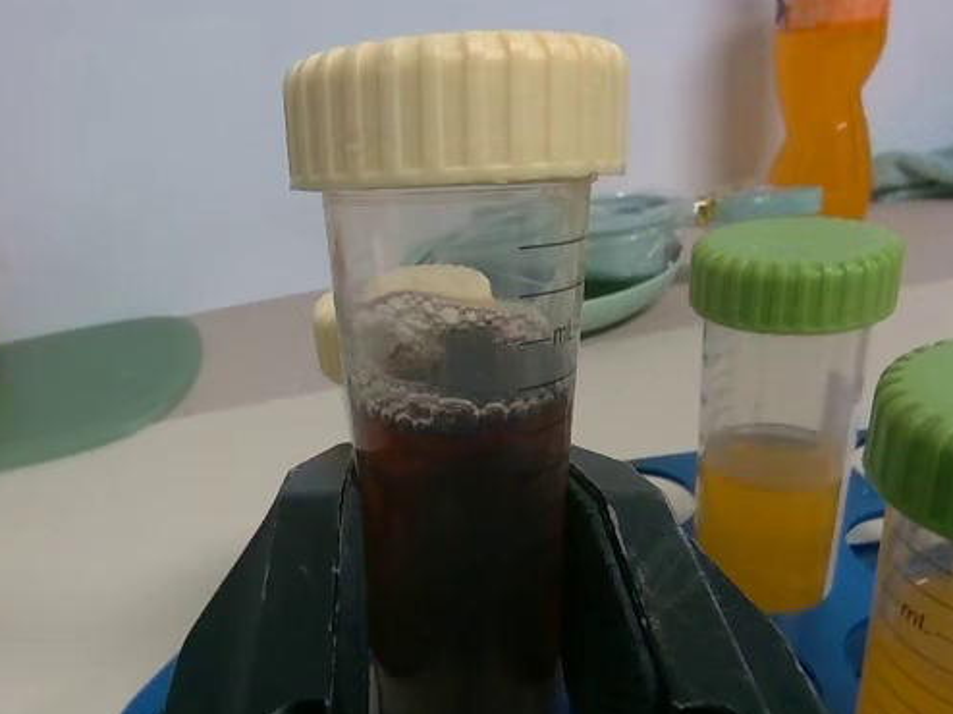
From the image, the width of the cream cap at (442, 109) is estimated at 1.2 cm.
The longest side of the cream cap at (442, 109) is approximately 3.2 cm.
Measured from the camera, the cream cap at (442, 109) is 6.4 cm away.
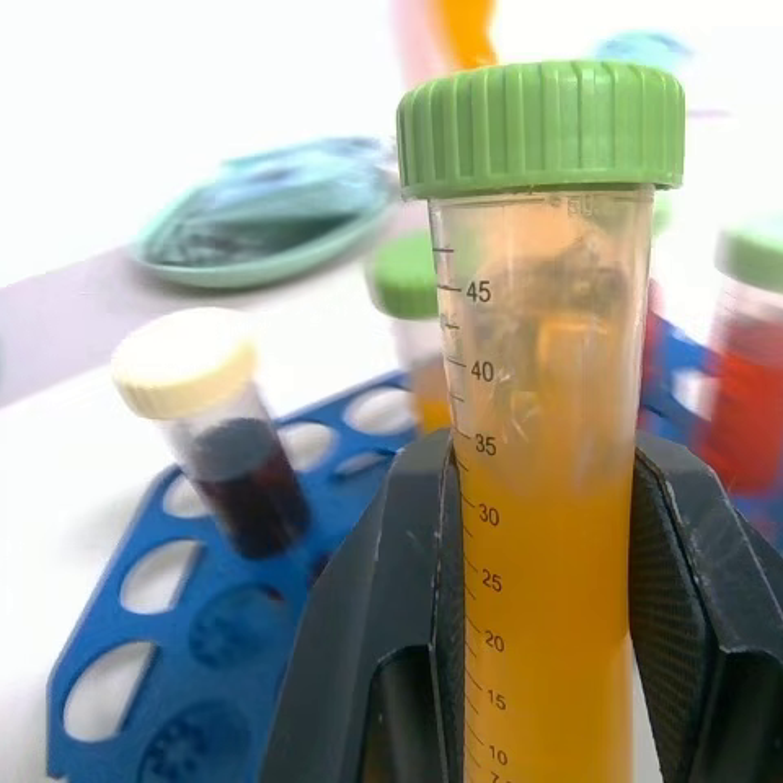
Measured from the camera, the cream cap is 16.4 cm away.
